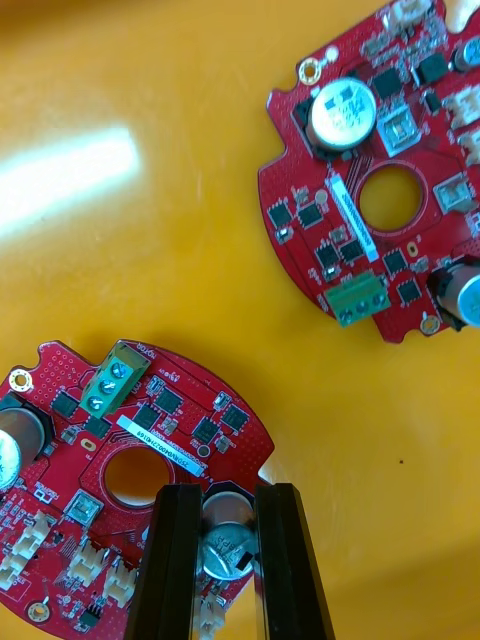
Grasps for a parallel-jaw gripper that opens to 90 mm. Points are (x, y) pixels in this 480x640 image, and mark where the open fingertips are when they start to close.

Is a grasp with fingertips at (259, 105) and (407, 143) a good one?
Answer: Yes

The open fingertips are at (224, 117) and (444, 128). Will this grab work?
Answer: Yes

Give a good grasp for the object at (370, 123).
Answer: [[289, 65], [377, 178]]

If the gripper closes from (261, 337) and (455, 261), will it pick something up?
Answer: No

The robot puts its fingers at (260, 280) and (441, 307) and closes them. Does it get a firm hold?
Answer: No

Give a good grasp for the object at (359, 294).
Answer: [[332, 250], [370, 337]]

